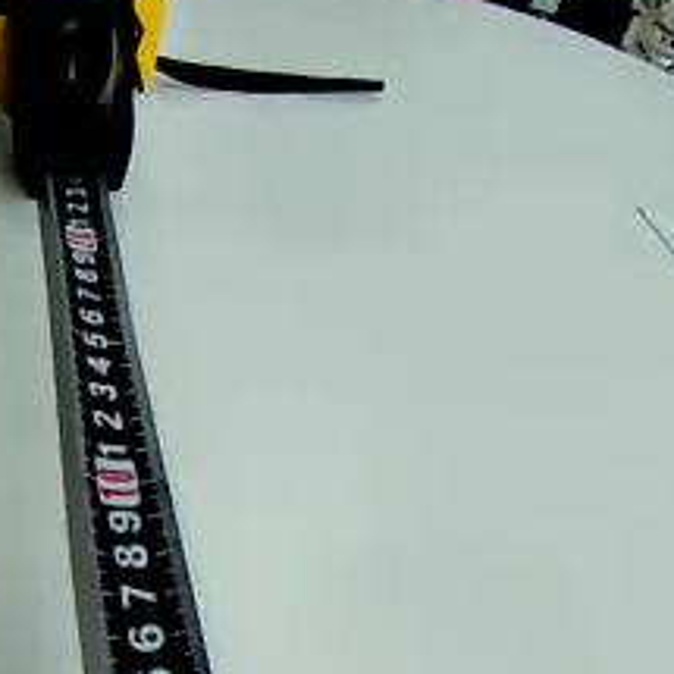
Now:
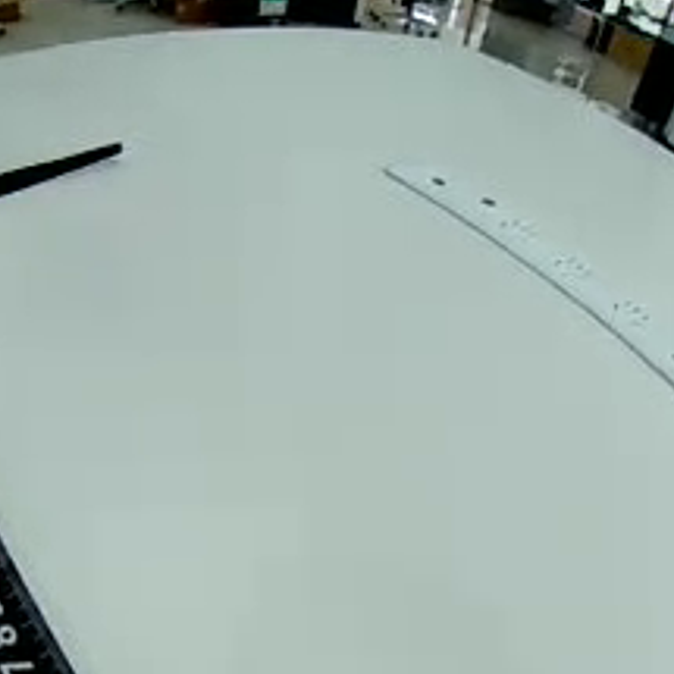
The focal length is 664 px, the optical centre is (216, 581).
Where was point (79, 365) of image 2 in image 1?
[292, 293]
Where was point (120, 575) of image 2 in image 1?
[274, 530]
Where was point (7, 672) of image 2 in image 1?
[126, 596]
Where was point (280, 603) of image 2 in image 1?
[425, 618]
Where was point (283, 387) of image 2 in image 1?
[492, 391]
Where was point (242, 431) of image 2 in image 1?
[440, 422]
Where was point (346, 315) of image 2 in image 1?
[570, 340]
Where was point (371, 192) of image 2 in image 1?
[619, 223]
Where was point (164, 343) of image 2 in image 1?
[384, 301]
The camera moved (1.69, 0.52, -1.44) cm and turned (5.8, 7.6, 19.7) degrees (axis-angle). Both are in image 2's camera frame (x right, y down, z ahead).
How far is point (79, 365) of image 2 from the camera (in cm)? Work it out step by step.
In image 1: (292, 293)
Lens distortion: too large to triangulate
Depth ≈ 22.7 cm
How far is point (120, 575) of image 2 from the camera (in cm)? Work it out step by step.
In image 1: (274, 530)
Lens distortion: small
Corrected for the turn = (274, 530) rotated by (-5.8, -7.6, -19.7) degrees = (178, 595)
Disparity in x = 178 − 120 = 58 px
Pixels from centre = 178 − 216 = -38 px
Depth = (focal length × move right − pixels from centre × move ahead) / disparity = (664 × 1.69 − (-38) × (-1.44)) / 58 = (1122.16 − 54.72) / 58 = 1067.44 / 58 = 18.4 cm
